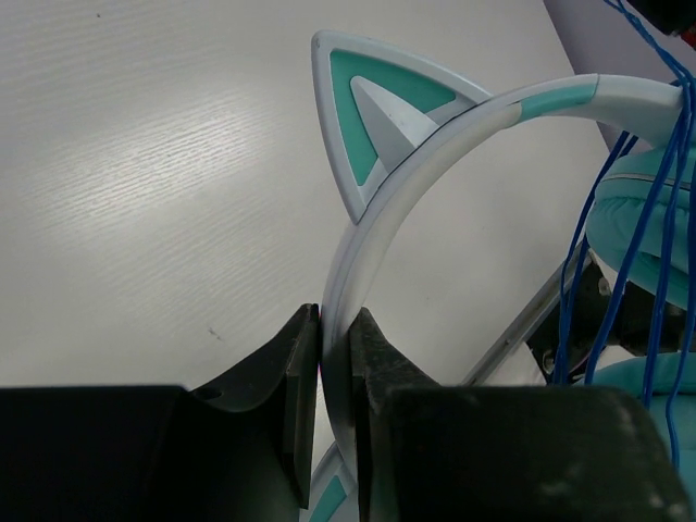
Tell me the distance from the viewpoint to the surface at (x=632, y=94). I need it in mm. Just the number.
119
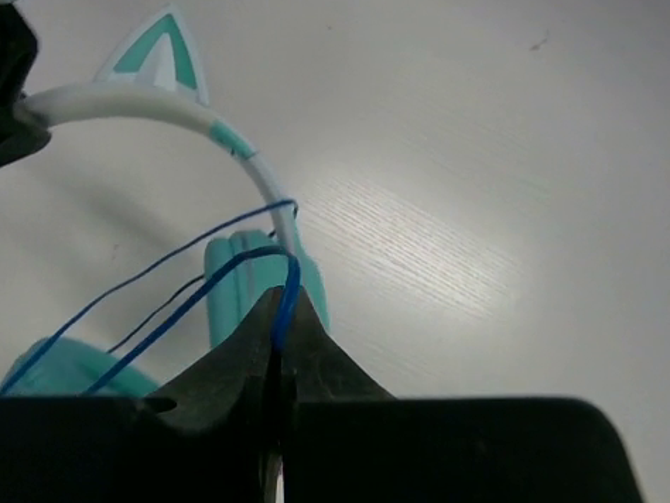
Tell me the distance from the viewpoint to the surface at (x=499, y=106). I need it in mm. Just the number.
460
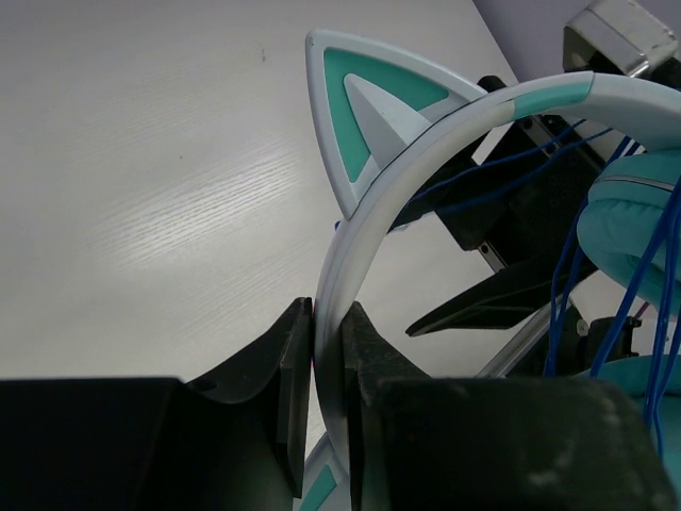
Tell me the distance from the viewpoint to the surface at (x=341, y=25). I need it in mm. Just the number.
597
